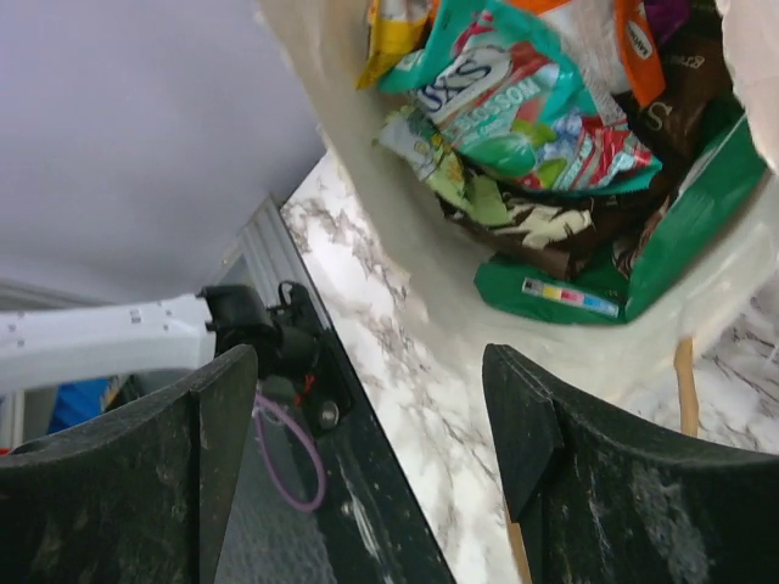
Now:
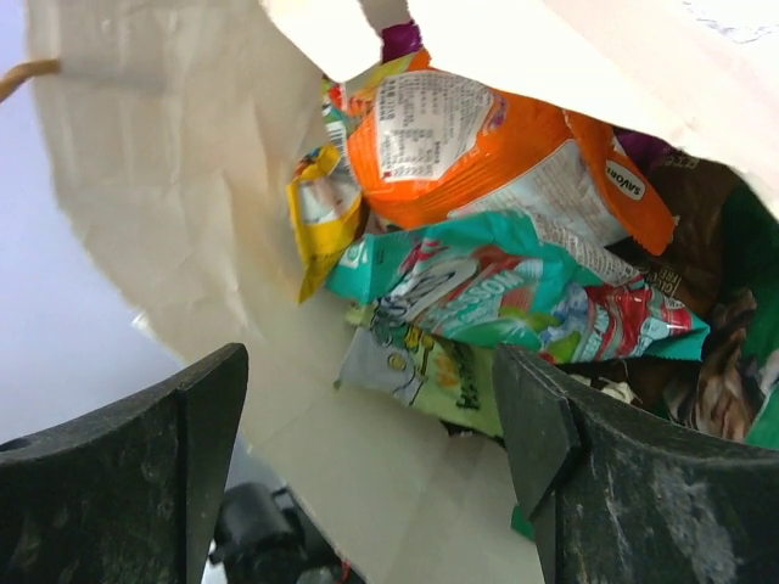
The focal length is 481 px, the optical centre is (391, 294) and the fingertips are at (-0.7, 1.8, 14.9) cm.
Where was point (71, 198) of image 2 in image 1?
out of view
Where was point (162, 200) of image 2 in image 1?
out of view
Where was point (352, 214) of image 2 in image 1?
[418, 25]
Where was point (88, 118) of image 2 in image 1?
out of view
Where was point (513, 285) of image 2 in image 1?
[530, 94]
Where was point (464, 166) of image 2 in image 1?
out of view
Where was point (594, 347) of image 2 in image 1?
[574, 173]
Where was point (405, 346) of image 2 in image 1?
[430, 142]
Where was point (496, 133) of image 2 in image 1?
out of view
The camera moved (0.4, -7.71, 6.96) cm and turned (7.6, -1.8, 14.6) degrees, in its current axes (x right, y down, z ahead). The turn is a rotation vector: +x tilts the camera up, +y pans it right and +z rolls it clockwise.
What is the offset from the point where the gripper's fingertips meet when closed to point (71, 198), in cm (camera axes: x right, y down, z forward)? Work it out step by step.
Same point in image 1: out of view, so can't triangulate
Depth ≈ 17.9 cm
Right of the camera ≈ -12.1 cm
Down from the camera ≈ -3.6 cm
Offset = (right, down, depth) - fingertips = (-12.1, -3.6, 17.9) - (-0.7, 1.8, 14.9) = (-11.4, -5.4, 3.0) cm
Between the fingers? no
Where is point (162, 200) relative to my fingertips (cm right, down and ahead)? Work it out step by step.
Same point in image 1: out of view, so can't triangulate
Depth ≈ 20.9 cm
Right of the camera ≈ -10.1 cm
Down from the camera ≈ -4.1 cm
Offset = (right, down, depth) - fingertips = (-10.1, -4.1, 20.9) - (-0.7, 1.8, 14.9) = (-9.4, -5.9, 6.0) cm
Between the fingers? no
